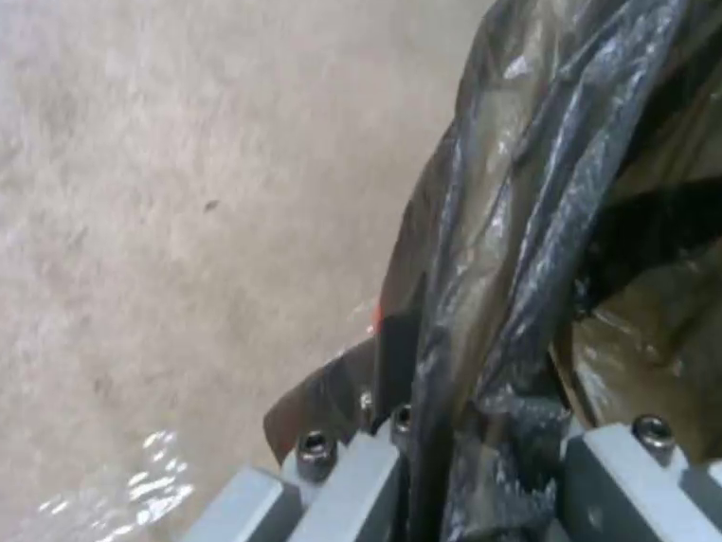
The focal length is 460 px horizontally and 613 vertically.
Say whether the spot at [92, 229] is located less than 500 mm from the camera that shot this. Yes
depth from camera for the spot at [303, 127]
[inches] ~19.6 in
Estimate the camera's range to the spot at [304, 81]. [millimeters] ~524 mm
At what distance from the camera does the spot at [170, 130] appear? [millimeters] ~450 mm
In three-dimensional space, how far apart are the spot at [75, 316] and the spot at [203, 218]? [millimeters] ~116 mm
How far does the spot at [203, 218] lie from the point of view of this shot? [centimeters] ~42.3 cm
